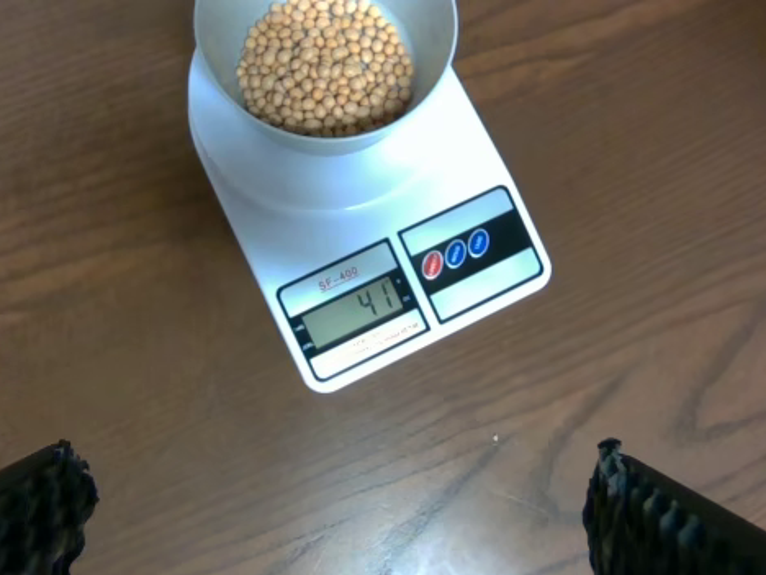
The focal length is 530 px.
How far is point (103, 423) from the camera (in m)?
0.288
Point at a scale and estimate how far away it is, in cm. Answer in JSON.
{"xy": [388, 236], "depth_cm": 28.9}
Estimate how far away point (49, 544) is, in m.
0.087
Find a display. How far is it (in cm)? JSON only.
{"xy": [369, 303], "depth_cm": 28.7}
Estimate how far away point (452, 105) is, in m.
0.300
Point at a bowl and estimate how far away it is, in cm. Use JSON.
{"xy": [225, 38], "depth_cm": 25.6}
